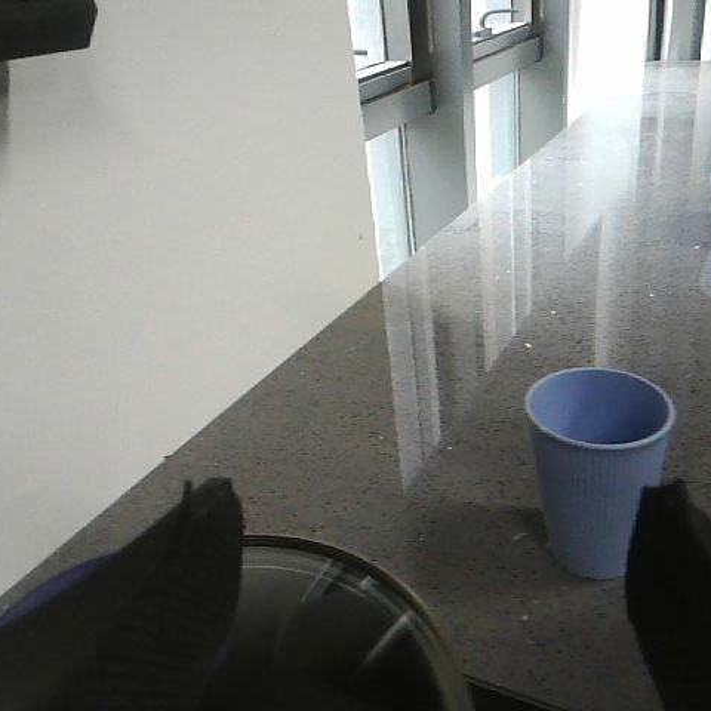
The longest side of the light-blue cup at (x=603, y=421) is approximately 0.127 metres.
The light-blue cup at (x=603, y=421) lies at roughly 0.466 metres from the camera.
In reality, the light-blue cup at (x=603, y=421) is 0.069 metres wide.
